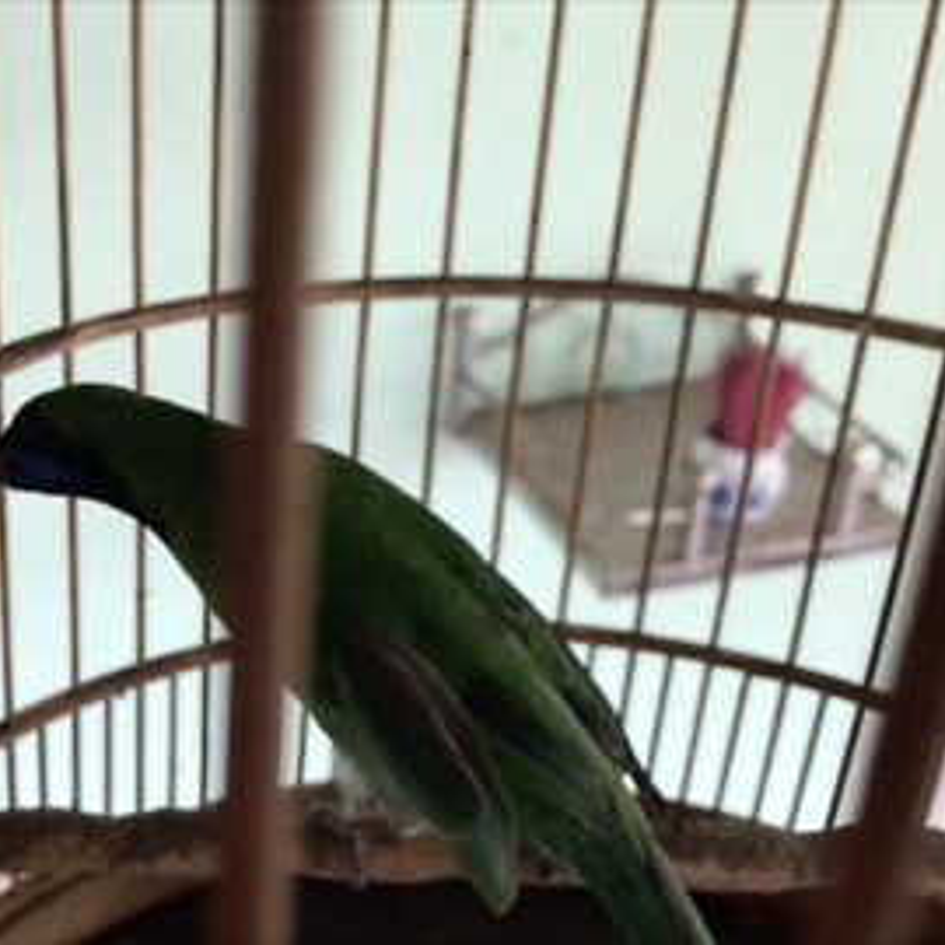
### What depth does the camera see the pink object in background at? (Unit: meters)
approx. 2.57m

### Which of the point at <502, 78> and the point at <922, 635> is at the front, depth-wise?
the point at <922, 635>

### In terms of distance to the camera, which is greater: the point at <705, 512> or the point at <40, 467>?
the point at <705, 512>

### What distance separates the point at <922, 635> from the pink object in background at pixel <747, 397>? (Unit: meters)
approx. 1.75m

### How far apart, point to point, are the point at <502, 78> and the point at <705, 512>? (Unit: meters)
approx. 0.48m

